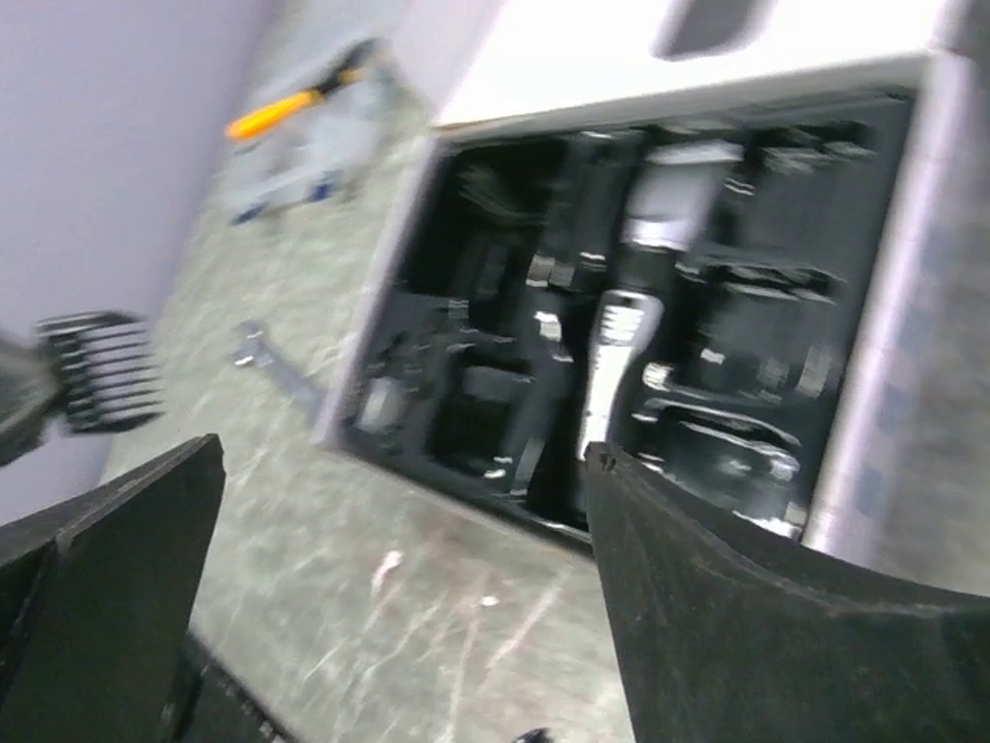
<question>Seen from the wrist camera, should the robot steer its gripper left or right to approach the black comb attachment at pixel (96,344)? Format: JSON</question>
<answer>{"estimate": "left"}</answer>
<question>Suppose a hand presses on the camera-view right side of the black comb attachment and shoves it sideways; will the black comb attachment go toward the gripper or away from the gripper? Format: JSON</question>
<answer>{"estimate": "away from the gripper"}</answer>
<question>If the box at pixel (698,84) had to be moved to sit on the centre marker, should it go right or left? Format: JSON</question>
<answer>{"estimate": "left"}</answer>
